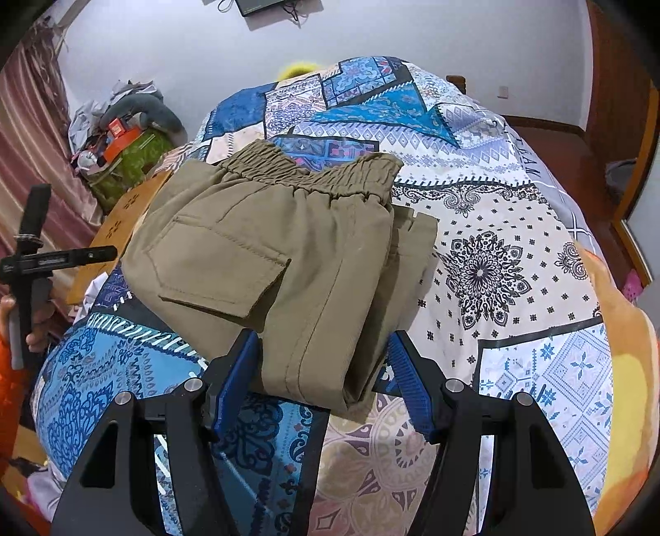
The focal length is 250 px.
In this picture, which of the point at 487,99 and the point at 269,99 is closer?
the point at 269,99

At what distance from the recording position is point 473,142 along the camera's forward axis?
0.33m

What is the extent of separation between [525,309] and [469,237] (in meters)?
0.10

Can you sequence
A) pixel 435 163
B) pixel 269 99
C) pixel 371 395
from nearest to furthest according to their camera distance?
pixel 371 395 < pixel 435 163 < pixel 269 99

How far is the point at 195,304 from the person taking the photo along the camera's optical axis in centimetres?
12.5

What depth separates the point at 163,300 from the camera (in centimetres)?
13.0

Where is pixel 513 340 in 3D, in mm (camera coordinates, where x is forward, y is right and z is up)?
(164, 159, -55)

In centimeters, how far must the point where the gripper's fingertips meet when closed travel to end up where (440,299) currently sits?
10.3

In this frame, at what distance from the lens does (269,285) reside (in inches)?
5.05

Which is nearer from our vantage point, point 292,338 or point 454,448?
point 454,448

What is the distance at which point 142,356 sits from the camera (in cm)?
12.1

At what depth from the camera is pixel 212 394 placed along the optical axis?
0.224 feet

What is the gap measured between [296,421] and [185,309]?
0.08m

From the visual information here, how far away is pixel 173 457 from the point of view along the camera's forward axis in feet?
0.14

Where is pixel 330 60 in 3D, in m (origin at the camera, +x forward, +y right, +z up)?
(1.035, 0.043, 1.174)

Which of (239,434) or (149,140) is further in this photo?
(149,140)

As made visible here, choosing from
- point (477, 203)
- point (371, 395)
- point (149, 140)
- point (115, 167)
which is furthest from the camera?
point (149, 140)

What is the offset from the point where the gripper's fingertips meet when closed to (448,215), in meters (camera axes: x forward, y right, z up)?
(0.140, 0.147, 0.105)

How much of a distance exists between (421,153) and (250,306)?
12.51 inches

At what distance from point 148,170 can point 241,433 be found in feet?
4.41

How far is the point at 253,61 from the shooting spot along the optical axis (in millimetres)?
1025

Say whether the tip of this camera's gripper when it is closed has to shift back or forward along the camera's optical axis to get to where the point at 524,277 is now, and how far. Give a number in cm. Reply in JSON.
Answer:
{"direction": "forward", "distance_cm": 5.3}

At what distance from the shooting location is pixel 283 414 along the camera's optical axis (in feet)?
0.33

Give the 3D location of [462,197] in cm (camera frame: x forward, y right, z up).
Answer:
(26.8, 17.0, 9.3)

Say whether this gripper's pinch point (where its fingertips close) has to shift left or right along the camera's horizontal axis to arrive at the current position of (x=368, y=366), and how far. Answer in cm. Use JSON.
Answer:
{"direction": "right", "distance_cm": 2.1}

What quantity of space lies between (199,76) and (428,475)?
1.81 meters

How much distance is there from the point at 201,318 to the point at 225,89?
162.3cm
